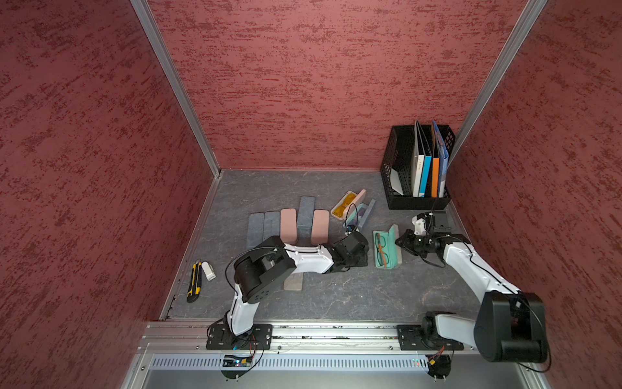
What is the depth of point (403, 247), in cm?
78.2
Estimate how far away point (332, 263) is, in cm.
64.8
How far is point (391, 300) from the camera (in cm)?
83.4
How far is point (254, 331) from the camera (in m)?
0.757
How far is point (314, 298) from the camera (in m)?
0.836
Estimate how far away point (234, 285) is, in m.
0.860
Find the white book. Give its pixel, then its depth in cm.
(417, 164), 90.1 cm
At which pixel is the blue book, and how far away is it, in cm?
(443, 161), 86.7 cm
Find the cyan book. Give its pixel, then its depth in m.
(425, 182), 0.968 m
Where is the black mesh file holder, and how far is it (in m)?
(396, 170), 1.218 m
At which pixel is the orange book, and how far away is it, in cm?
(435, 163), 88.7 cm
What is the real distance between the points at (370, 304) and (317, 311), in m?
0.189
